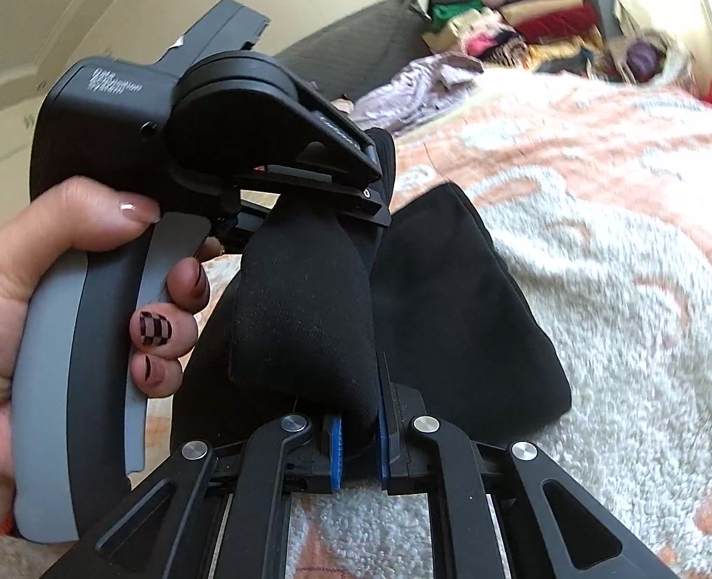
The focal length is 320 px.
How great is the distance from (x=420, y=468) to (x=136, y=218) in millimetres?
97

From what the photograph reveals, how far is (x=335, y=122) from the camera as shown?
0.10 m

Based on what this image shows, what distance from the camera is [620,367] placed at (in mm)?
98

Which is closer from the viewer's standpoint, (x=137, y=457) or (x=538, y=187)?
(x=137, y=457)

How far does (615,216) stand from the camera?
156mm

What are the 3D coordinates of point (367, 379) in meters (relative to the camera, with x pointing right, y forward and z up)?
(0.003, 0.086, -0.025)

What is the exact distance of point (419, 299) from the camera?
0.598 ft

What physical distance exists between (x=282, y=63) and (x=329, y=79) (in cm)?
34.4

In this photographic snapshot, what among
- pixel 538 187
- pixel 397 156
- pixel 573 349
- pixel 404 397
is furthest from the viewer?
pixel 397 156

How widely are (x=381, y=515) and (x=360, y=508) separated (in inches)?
0.42

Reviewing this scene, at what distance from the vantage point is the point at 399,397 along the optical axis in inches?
3.60

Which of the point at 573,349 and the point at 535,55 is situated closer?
the point at 573,349

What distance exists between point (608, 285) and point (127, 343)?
20.3 centimetres

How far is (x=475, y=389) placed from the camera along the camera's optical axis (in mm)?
122

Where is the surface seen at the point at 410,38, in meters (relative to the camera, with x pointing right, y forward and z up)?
(0.323, 1.445, 1.484)

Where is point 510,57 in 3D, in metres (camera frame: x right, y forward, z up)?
(0.694, 1.025, 1.037)

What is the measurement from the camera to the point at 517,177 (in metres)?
0.26

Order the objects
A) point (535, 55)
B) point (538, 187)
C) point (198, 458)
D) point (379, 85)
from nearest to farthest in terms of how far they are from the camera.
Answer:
point (198, 458) → point (538, 187) → point (535, 55) → point (379, 85)

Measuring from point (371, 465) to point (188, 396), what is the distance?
10.6 cm

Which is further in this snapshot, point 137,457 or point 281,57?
point 281,57

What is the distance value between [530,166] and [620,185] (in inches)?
3.96

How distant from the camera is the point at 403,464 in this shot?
6.7 centimetres

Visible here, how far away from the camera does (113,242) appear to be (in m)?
0.07
